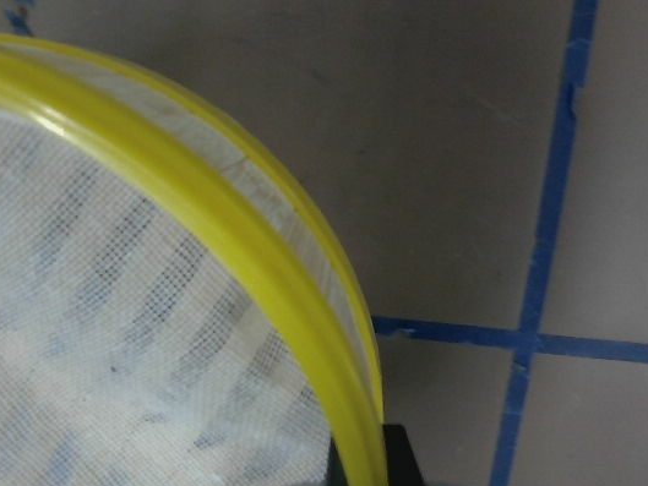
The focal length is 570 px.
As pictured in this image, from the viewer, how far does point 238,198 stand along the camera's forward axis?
111mm

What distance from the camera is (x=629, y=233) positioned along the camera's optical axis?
0.257m

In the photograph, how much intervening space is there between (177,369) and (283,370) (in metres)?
0.028

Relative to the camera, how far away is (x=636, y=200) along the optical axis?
253 millimetres

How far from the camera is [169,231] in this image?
0.140 m

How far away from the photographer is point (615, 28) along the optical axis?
0.236 metres

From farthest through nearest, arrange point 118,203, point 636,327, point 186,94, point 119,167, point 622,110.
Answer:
point 636,327 → point 622,110 → point 186,94 → point 118,203 → point 119,167

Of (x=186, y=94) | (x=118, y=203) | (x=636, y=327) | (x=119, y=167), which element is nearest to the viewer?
(x=119, y=167)

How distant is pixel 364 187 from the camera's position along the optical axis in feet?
0.848

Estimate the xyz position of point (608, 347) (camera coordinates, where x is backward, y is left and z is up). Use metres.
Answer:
(-0.271, -0.136, -0.050)

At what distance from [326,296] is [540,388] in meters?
0.200

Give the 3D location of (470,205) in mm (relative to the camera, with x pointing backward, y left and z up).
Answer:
(-257, -66, 17)

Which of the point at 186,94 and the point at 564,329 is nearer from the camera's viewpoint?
the point at 186,94

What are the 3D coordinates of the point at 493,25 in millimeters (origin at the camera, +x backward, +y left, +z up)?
(-239, -70, 91)

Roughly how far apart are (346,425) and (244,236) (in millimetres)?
43

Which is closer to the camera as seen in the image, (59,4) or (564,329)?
(59,4)

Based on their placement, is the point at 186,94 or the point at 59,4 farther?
the point at 59,4

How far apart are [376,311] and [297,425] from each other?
129mm

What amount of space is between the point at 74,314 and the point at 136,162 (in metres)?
0.062

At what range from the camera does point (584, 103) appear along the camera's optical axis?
24.4 cm

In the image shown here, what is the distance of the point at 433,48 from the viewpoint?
24.2 centimetres

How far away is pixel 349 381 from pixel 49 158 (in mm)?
90

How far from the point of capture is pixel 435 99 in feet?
0.812
